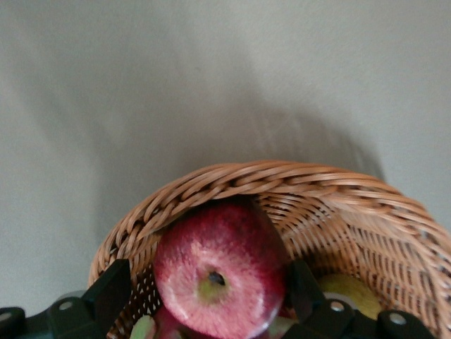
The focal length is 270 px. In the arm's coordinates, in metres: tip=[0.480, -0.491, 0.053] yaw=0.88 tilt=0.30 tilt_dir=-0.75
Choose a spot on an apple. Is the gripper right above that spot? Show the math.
Apple: at (220, 279)
Where the gripper would land: (210, 276)
Offset right in the image ~ 0.008 m
Offset up in the image ~ 0.018 m
Image right, in the arm's axes = (cos(yaw), sin(yaw)) = (cos(0.88), sin(0.88)) = (0.637, 0.771)
Image up, in the arm's axes = (-sin(yaw), cos(yaw)) = (-0.771, 0.637)
Move = offset right * image right + offset up * image up = 0.008 * (0.637, 0.771) + 0.018 * (-0.771, 0.637) = (-0.009, 0.018) m
Goal = tip + move = (0.480, -0.491) + (-0.009, 0.018) = (0.471, -0.473) m
Distance to move = sqrt((-0.009)**2 + 0.018**2) = 0.02012 m
Lined up (within 0.02 m)? 0.02012 >= 0.02, so no
